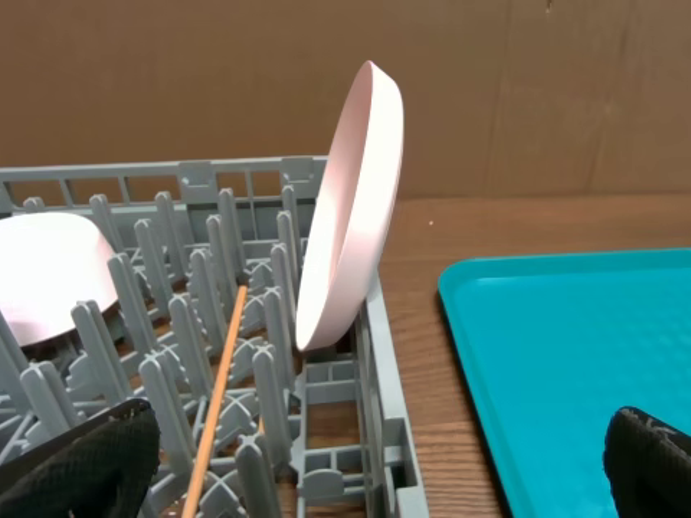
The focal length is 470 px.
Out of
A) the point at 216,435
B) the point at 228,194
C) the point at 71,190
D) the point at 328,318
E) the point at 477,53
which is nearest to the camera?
the point at 328,318

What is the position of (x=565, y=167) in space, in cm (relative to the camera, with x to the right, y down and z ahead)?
(28.8, -12.0, 59.0)

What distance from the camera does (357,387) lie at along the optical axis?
29.4cm

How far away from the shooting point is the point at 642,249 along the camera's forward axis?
473 millimetres

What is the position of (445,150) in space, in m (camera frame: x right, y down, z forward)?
(0.127, -0.137, 0.583)

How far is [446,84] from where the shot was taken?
54.2 centimetres

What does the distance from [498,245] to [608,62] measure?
0.859 feet

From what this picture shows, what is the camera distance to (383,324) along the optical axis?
0.732ft

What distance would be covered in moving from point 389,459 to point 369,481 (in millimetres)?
63

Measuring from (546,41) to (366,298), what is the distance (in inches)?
17.49

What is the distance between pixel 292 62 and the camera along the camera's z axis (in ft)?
1.76

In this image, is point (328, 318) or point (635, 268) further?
point (635, 268)

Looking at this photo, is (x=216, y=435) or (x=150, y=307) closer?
(x=216, y=435)

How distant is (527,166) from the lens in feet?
1.94

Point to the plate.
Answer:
(351,209)

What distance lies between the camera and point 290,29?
1.706ft

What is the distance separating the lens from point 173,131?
22.96 inches

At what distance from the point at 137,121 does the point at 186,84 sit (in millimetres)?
79
